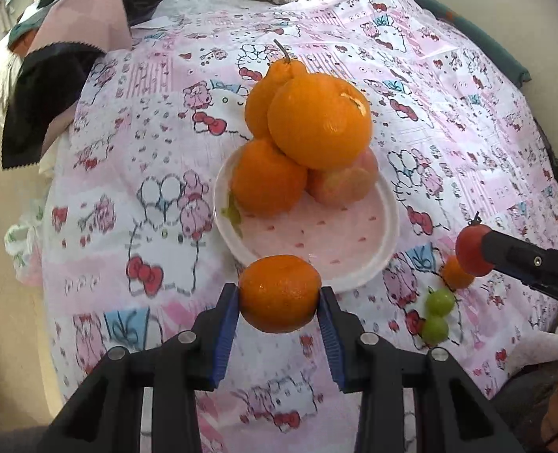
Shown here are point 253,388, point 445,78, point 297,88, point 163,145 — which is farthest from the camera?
point 445,78

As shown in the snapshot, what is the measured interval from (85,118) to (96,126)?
38mm

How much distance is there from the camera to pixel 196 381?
6.3cm

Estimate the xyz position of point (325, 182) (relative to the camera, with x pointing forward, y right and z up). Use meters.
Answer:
(0.224, 0.044, 0.041)

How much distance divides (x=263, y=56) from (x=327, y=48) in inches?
5.99

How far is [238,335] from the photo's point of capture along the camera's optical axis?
0.637ft

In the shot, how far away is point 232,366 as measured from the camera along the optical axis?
0.590ft

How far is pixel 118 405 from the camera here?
42 mm

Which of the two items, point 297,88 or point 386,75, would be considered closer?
point 297,88

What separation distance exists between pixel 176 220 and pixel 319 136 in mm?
163

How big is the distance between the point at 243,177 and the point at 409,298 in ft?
0.701

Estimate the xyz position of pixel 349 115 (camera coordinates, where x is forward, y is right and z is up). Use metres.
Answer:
(0.147, 0.047, 0.075)

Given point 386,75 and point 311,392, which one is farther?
point 386,75

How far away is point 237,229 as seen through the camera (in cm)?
22.8

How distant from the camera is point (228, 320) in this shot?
3.69 inches

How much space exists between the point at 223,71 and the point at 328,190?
30.3cm

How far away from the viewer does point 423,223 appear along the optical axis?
0.278 metres

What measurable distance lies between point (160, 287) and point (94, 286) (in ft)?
0.254

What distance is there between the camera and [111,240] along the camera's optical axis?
0.209 metres

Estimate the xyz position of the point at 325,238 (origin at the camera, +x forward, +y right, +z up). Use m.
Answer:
(0.252, 0.049, -0.012)

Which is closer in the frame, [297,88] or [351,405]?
[297,88]

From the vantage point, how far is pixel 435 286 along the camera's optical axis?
0.793 ft

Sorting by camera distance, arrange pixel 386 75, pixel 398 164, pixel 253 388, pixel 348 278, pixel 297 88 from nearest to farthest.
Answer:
pixel 297 88 → pixel 253 388 → pixel 348 278 → pixel 398 164 → pixel 386 75
